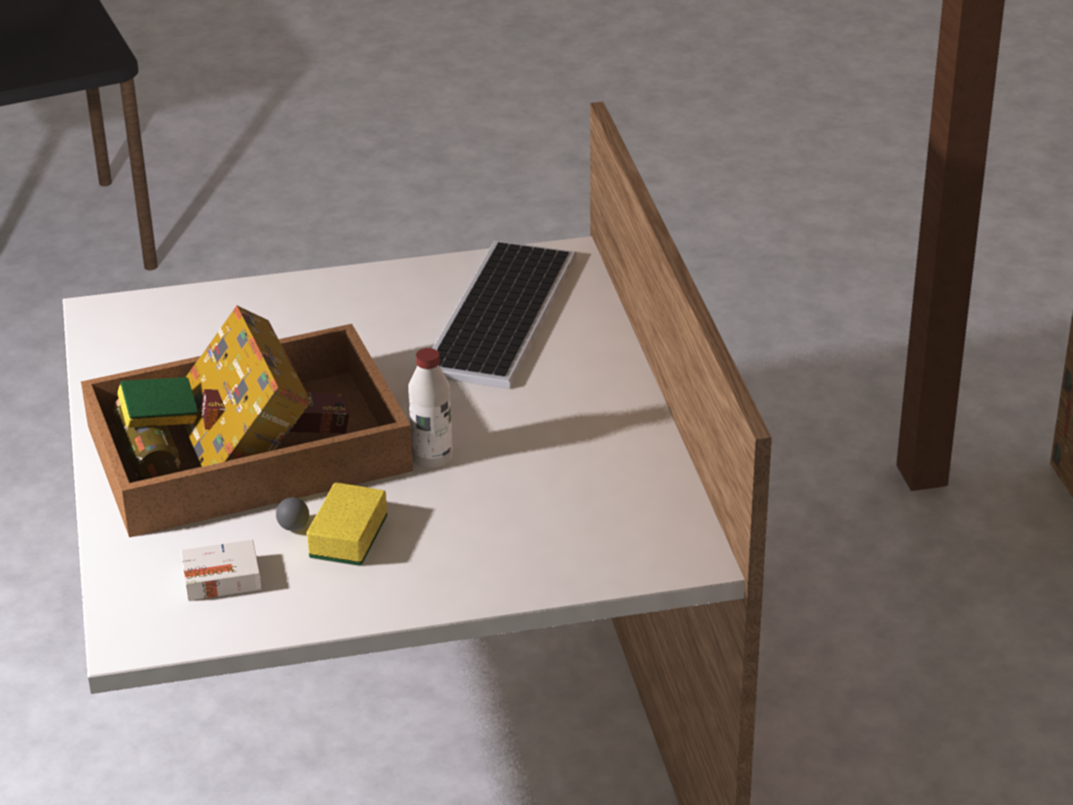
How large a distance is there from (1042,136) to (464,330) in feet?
7.39

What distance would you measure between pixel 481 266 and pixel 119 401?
62.3 centimetres

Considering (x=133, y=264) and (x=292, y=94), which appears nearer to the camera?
(x=133, y=264)

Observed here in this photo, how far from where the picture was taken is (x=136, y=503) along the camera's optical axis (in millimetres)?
2824

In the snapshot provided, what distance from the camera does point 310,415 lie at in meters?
2.95

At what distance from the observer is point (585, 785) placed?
3379 mm

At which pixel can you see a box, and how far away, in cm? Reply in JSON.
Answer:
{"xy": [221, 570], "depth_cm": 275.1}

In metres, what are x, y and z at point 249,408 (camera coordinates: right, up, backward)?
(-0.369, -0.007, -2.874)

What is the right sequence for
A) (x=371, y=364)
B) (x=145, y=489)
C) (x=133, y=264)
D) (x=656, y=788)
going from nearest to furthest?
(x=145, y=489), (x=371, y=364), (x=656, y=788), (x=133, y=264)

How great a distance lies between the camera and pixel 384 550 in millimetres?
2822

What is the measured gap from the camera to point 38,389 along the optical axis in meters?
4.25

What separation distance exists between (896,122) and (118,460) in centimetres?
269.7

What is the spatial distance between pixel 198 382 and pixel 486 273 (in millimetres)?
527

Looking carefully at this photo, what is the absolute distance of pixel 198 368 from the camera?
3013mm

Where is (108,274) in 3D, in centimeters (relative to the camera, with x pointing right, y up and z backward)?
(-87.6, 26.3, -459.2)

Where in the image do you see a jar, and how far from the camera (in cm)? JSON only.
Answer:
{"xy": [147, 447], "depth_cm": 290.1}

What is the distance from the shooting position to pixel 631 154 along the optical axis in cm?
497.7

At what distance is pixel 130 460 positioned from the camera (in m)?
2.92
